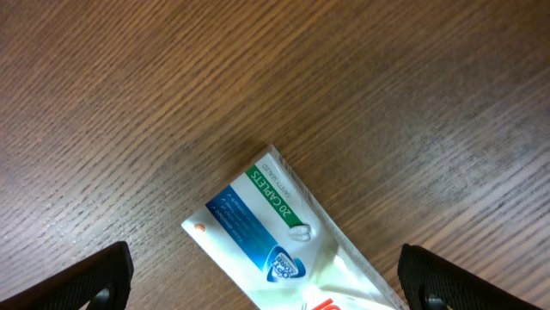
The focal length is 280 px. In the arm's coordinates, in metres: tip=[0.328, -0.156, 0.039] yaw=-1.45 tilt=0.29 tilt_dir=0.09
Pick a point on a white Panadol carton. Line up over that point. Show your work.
White Panadol carton: at (264, 229)
Going straight down, the gripper lands at: (271, 231)
Offset right in the image ~ -0.004 m
Offset up in the image ~ 0.000 m
Image right, in the arm's axes = (cos(yaw), sin(yaw)) = (cos(-1.45), sin(-1.45)) = (0.121, -0.993)
Image up, in the arm's axes = (-sin(yaw), cos(yaw)) = (0.993, 0.121)
Move = offset right * image right + offset up * image up = -0.004 * (0.121, -0.993) + 0.000 * (0.993, 0.121) = (0.000, 0.004) m
Goal = tip + move = (0.328, -0.156) + (0.000, 0.004) = (0.328, -0.152) m
Distance to move = sqrt(0.000**2 + 0.004**2) = 0.004 m
Lined up before the move (within 0.02 m)? 0.004 < 0.02, so yes
